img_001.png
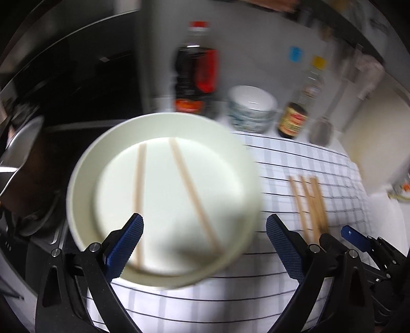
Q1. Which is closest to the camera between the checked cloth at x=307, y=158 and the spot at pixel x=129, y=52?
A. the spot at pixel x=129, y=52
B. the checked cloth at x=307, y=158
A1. A. the spot at pixel x=129, y=52

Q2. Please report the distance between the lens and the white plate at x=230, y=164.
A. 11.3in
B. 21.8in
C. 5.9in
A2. A. 11.3in

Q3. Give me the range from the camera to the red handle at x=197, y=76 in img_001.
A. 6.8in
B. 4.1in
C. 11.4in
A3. C. 11.4in

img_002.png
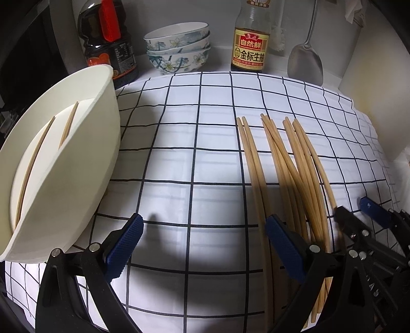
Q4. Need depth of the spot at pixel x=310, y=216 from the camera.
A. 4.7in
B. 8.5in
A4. A. 4.7in

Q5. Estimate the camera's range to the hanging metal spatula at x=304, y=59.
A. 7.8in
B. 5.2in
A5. A. 7.8in

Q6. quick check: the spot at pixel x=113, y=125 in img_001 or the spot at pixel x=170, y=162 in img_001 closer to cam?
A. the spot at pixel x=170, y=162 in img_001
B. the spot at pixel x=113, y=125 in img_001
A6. A. the spot at pixel x=170, y=162 in img_001

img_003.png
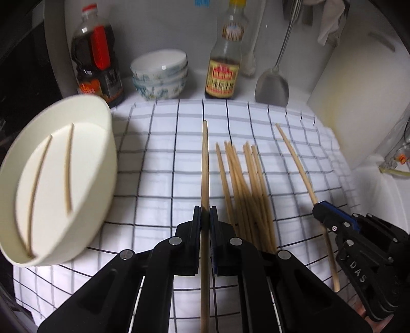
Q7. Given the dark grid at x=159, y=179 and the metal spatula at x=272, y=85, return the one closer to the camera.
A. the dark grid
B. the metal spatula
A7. A. the dark grid

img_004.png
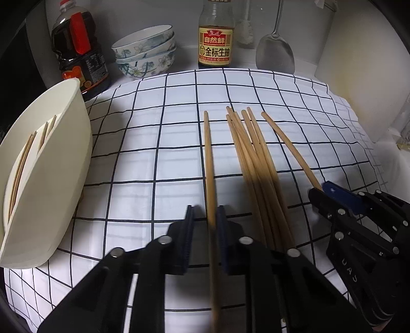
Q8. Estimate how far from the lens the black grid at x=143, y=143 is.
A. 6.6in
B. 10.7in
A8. A. 6.6in

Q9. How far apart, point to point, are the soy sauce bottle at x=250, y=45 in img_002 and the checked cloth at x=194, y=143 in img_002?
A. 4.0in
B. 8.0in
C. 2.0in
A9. B. 8.0in

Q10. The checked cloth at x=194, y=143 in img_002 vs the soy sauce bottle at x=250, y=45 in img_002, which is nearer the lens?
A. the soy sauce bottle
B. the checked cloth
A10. B. the checked cloth

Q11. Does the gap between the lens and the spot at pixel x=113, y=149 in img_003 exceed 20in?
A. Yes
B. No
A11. B. No

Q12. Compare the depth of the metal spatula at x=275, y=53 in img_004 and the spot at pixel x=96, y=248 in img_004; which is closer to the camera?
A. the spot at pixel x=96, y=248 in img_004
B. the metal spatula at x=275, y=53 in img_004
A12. A. the spot at pixel x=96, y=248 in img_004

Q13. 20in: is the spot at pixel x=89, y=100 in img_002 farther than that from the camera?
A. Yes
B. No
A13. B. No

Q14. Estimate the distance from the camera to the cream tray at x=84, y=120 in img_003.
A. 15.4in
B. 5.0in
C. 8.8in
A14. C. 8.8in

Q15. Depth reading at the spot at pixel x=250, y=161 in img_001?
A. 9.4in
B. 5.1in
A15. A. 9.4in

